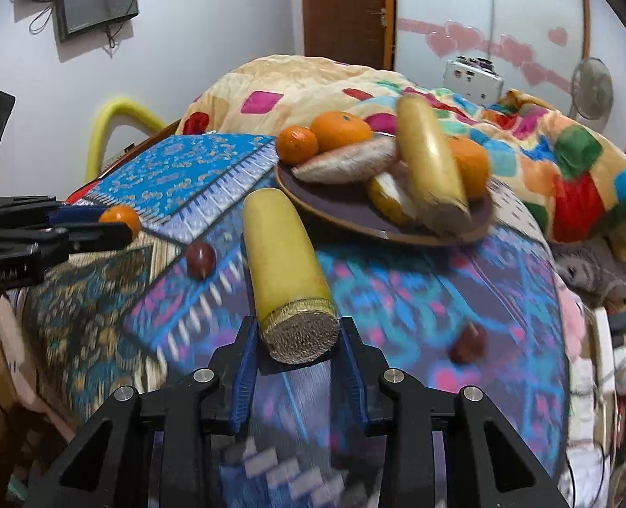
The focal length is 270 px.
**Question:** Estimate how far from the lens point (x=423, y=150) is. Give it in centimeters. Roughly is fine.
**Answer:** 15 cm

**Question:** Who is nearer to the camera, point (x=357, y=369) or point (x=343, y=91)?
**Answer:** Point (x=357, y=369)

**Question:** Camera distance of point (x=395, y=338) in centimeters? Roughly is fine.
**Answer:** 13 cm

**Question:** How much distance separates the camera from point (x=188, y=91) in centimeters? Roughly is fine.
**Answer:** 127 cm

